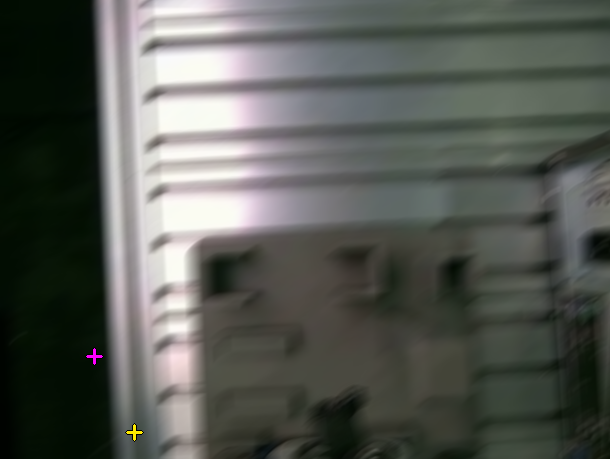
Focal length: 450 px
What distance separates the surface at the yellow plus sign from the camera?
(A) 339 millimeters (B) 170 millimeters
(A)
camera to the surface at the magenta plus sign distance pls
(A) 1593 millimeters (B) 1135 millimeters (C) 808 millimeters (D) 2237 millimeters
(B)
